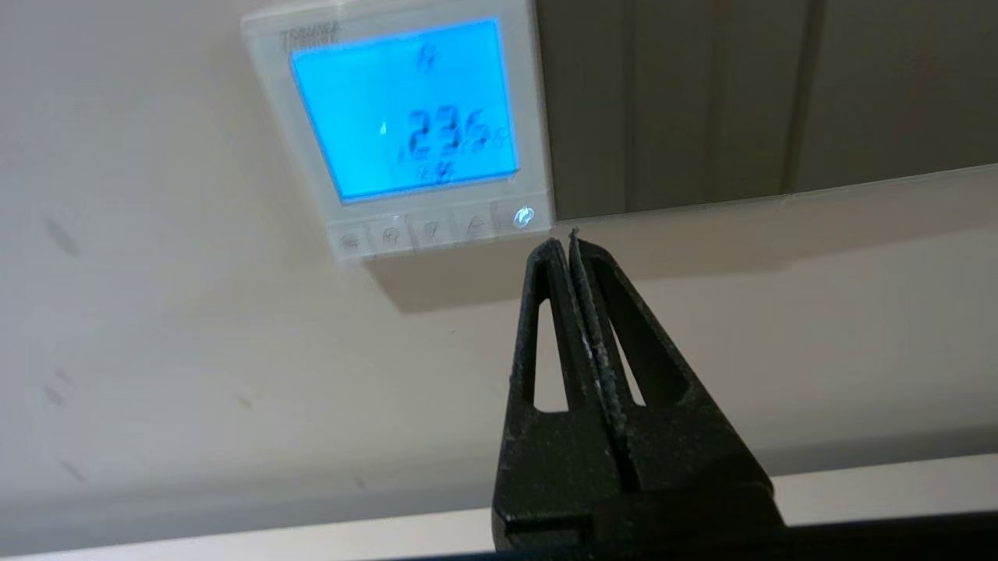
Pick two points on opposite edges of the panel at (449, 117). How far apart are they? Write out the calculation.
Actual span ≈ 8.4 cm
Edges: (283, 134), (542, 109)
Span in the image = sqrt((542 - 283)^2 + (134 - 109)^2) = 260 px
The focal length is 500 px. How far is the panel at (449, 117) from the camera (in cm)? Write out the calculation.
Depth = focal length * actual span / span in the image = 500 * 8.4 / 260 = 16.2 cm
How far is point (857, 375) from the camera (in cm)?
25.9
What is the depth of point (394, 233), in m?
0.185
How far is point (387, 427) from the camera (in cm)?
27.6
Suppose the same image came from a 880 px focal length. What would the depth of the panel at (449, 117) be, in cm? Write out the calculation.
Depth = focal length * actual span / span in the image = 880 * 8.4 / 260 = 28.4 cm
